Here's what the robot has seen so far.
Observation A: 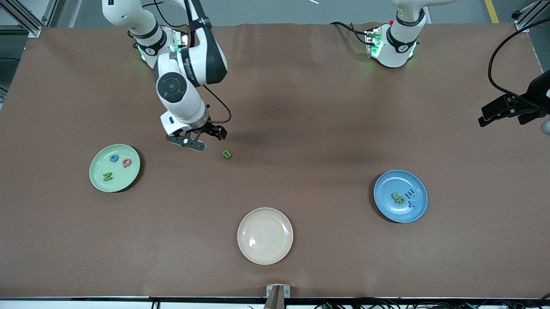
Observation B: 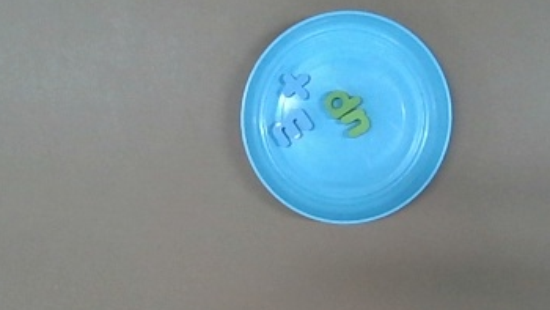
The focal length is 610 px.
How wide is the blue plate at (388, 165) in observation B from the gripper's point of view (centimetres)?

20.1

